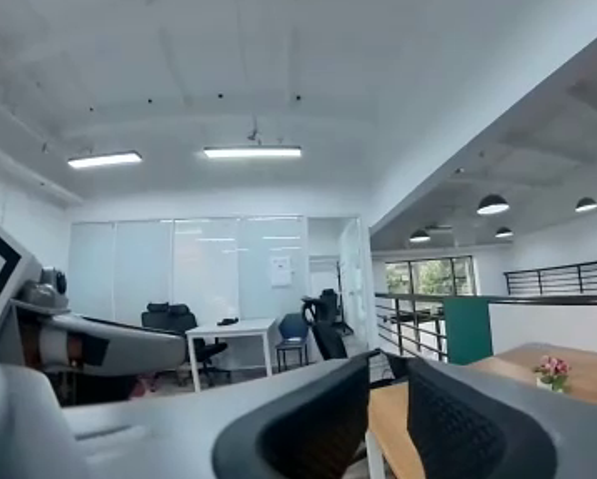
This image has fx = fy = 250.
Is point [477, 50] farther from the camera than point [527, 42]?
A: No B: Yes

B: Yes

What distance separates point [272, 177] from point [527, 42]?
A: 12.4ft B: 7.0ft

A: 12.4ft

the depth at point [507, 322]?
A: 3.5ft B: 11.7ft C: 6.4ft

A: 3.5ft

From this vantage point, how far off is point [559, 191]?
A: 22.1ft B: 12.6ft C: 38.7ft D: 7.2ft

B: 12.6ft

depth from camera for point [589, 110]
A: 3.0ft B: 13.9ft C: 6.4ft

C: 6.4ft

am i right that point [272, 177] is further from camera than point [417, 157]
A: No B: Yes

B: Yes

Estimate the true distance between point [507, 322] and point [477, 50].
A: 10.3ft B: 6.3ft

B: 6.3ft

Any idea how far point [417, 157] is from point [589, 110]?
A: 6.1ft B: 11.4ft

B: 11.4ft

